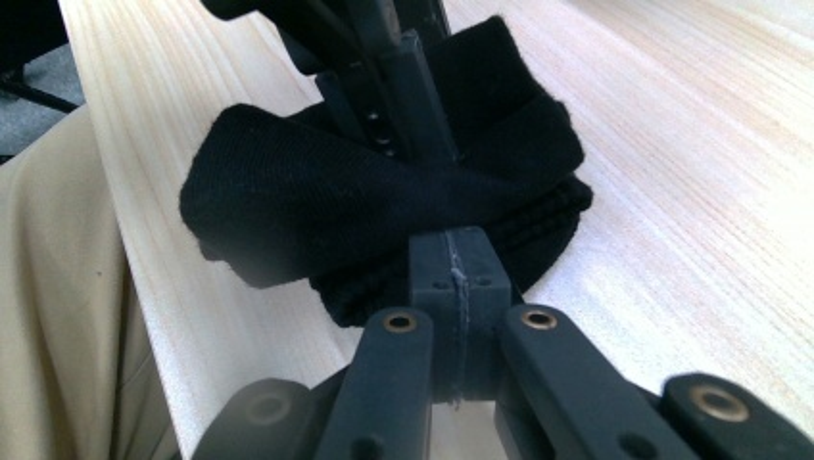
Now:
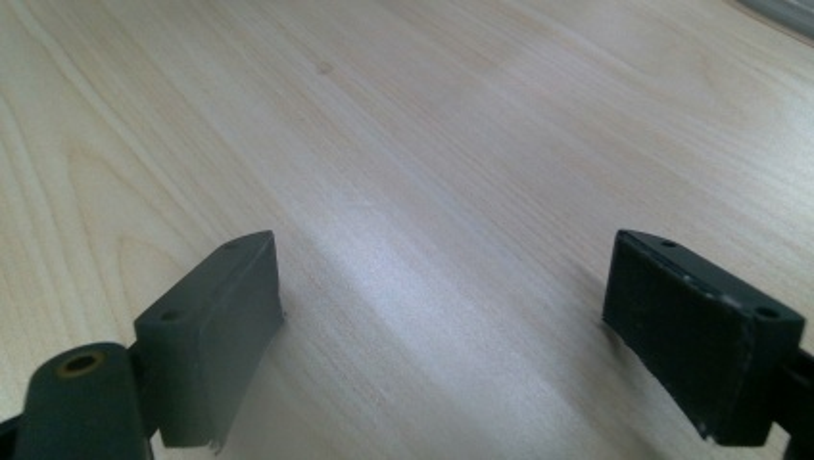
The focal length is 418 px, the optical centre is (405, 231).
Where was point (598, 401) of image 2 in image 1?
out of view
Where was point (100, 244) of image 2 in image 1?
hidden
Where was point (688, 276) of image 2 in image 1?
on the gripper
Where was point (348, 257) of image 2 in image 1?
[574, 293]
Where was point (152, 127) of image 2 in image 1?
hidden
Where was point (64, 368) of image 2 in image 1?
on the gripper
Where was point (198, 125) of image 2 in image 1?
hidden
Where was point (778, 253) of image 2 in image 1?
out of view
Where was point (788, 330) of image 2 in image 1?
on the gripper
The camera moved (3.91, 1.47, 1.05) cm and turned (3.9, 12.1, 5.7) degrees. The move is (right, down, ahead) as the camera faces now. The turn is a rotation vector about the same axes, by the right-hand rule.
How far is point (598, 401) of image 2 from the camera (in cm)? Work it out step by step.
Same point in image 1: out of view, so can't triangulate
Estimated depth ≈ 9.4 cm
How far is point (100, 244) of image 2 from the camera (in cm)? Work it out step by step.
Same point in image 1: hidden, so can't triangulate
Estimated depth ≈ 11.5 cm
